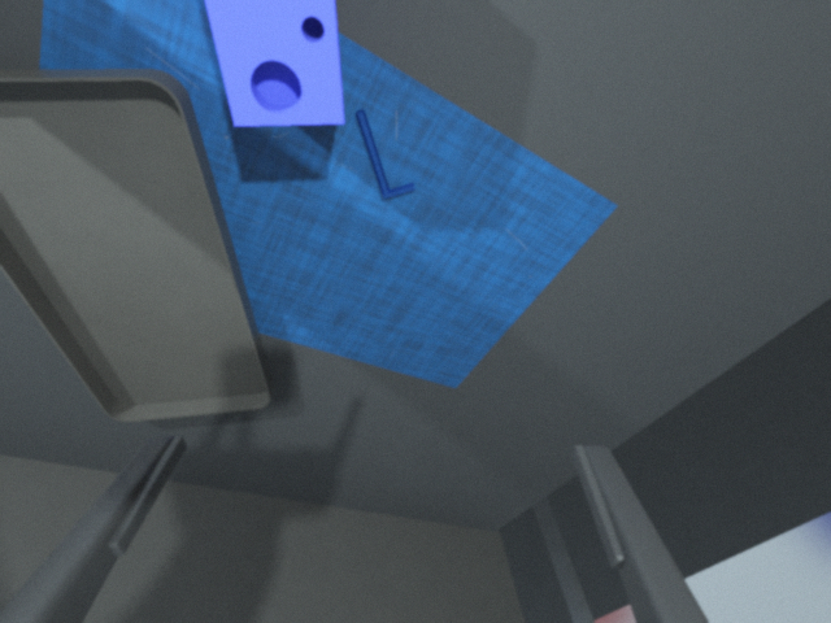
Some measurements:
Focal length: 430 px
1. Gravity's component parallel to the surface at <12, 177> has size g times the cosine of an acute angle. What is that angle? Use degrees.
90°
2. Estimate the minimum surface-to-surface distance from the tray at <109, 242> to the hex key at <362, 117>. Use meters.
0.113 m
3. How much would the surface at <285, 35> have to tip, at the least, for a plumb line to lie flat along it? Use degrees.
90°
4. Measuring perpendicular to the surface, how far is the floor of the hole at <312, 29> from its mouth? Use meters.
0.017 m
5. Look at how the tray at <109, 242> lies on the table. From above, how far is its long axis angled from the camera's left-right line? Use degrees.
89°
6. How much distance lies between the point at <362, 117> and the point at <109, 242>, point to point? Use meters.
0.233 m
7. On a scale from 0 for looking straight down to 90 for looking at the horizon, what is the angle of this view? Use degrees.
41°
